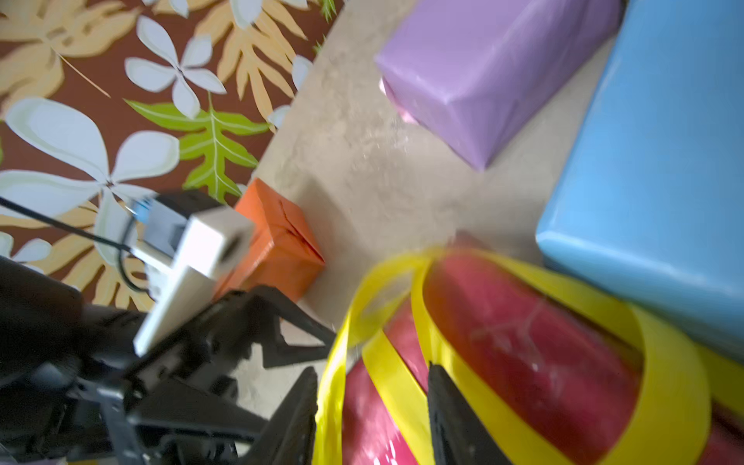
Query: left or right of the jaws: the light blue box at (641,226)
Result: Right, no doubt.
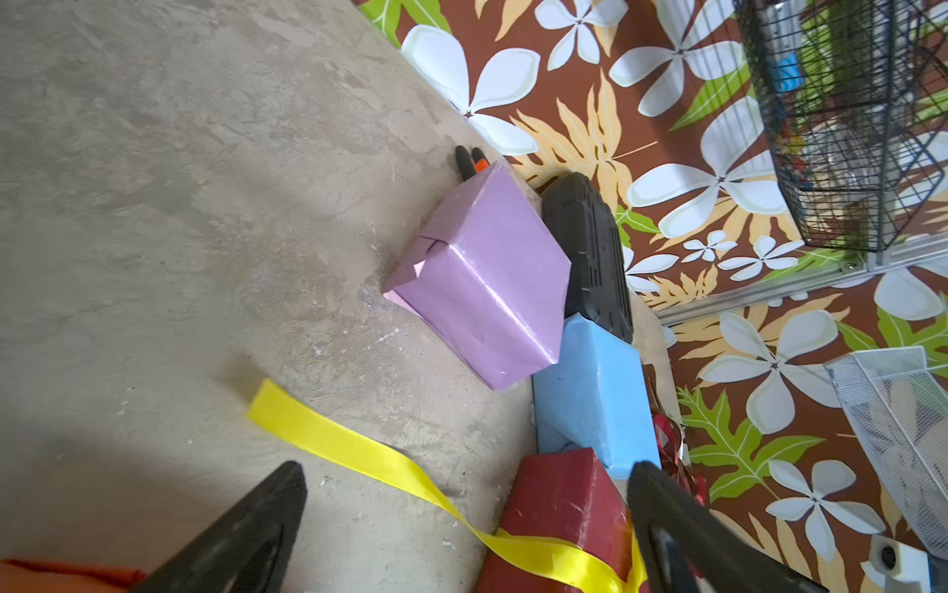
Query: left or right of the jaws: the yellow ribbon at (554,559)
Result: Right, no doubt.
